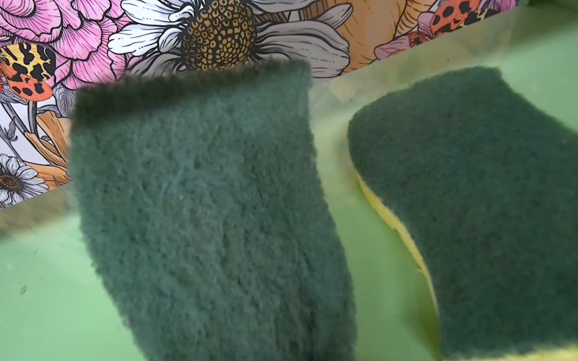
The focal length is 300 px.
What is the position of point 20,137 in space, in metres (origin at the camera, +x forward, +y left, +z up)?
(0.426, 0.419, 0.063)

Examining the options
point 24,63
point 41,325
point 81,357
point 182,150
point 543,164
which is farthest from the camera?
point 24,63

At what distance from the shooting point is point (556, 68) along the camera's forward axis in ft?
0.555

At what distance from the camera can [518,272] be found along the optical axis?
8.6cm

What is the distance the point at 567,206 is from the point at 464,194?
2.4 cm

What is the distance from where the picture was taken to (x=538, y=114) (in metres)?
0.118

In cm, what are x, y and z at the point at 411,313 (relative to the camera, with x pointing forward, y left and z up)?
(10.7, -4.3, -4.4)

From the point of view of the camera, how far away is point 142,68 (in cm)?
38.2

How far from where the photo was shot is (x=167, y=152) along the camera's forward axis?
76 mm

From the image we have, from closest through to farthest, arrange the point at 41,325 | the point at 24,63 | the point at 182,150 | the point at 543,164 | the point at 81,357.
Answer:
1. the point at 182,150
2. the point at 543,164
3. the point at 81,357
4. the point at 41,325
5. the point at 24,63

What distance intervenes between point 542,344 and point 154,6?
1.346ft

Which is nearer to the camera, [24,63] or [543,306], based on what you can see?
[543,306]

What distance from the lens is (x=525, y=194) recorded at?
98mm

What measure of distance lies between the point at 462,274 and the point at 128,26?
40.7 cm

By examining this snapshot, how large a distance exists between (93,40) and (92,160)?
376 millimetres

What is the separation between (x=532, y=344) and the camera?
0.077 meters

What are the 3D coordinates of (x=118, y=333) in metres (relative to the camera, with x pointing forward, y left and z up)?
(0.135, 0.084, -0.071)

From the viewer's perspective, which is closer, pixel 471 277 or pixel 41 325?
pixel 471 277

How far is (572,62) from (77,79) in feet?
1.587

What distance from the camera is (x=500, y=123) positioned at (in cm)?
11.8

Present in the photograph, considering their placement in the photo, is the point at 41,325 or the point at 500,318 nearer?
the point at 500,318

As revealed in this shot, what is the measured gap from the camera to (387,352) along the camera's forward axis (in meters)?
0.101

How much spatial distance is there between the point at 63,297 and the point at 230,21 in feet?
1.048
